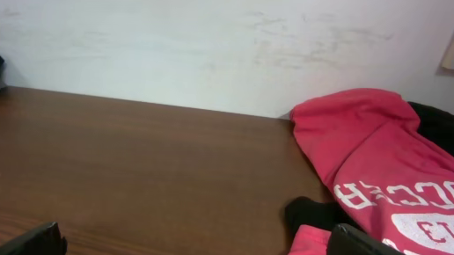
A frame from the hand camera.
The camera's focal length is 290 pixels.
Q1. How much reach is still needed along the approach axis to get level with the red cloth at 402,186 in inches?
A1. 9.5

Q2. Which way should the end effector shift to line up with the red cloth at 402,186, left or right?
A2. right

